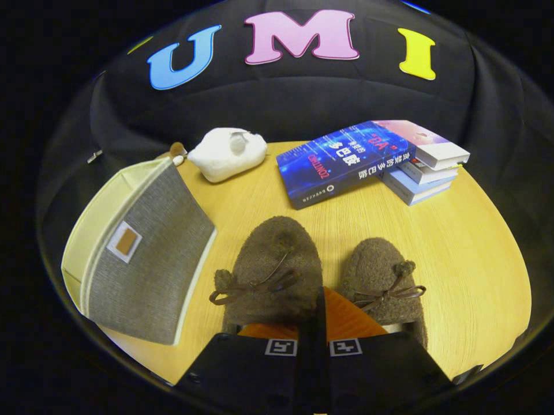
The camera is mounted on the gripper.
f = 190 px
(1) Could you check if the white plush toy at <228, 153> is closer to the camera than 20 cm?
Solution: No.
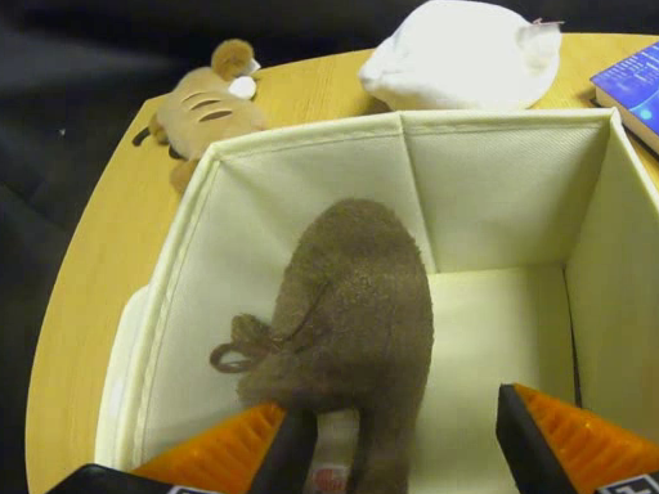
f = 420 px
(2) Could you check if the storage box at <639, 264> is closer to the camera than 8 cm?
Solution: No.
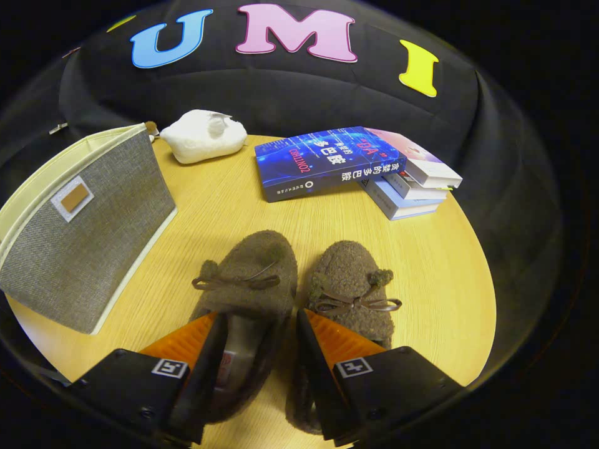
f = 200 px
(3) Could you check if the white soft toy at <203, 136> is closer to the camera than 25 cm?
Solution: No.
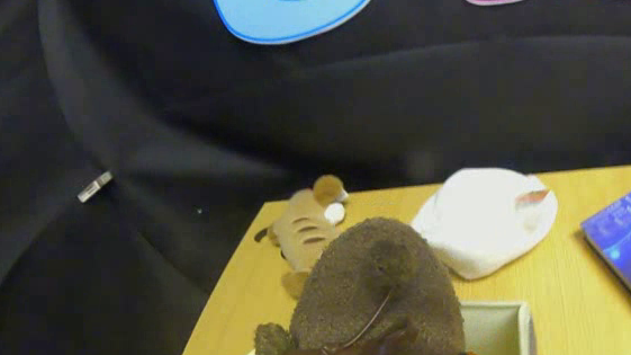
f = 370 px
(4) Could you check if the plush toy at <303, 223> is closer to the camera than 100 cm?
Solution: Yes.
